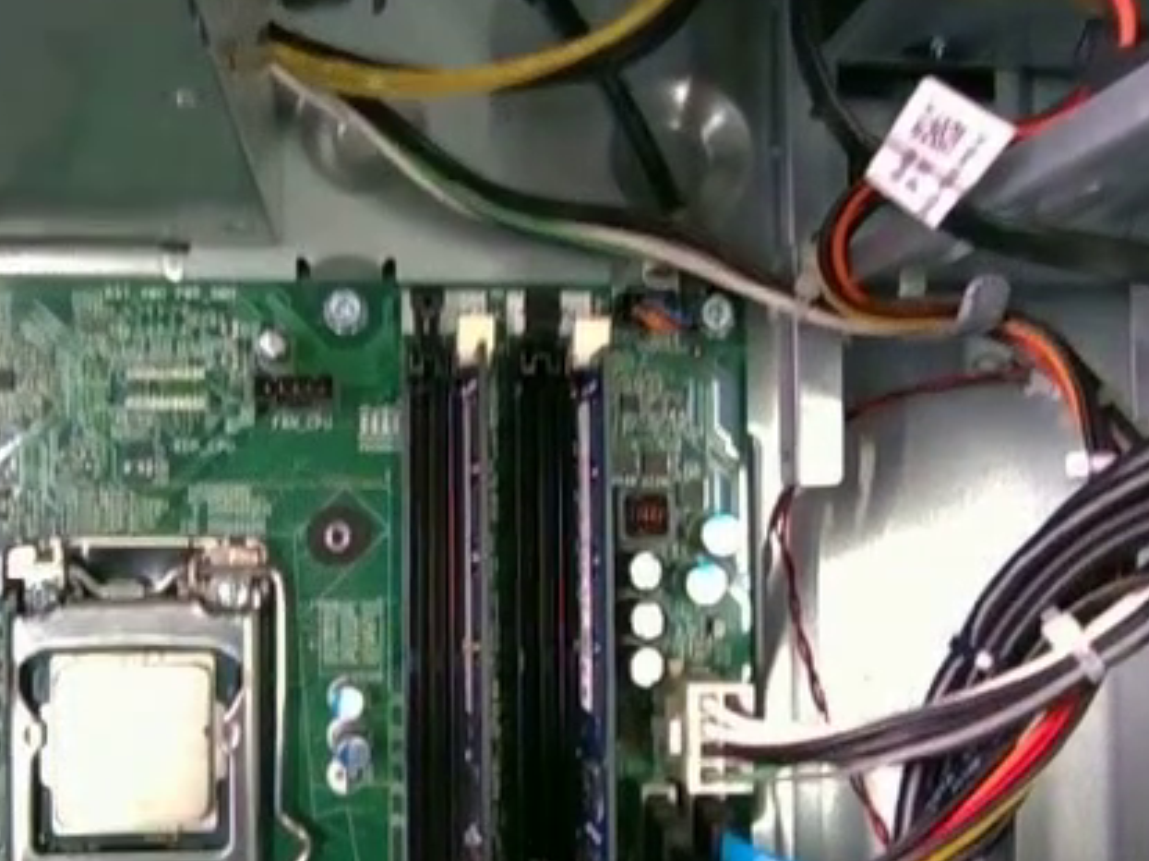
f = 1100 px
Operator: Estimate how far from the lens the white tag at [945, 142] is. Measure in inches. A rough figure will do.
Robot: 6 in
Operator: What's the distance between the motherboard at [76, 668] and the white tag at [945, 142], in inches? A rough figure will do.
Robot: 6 in
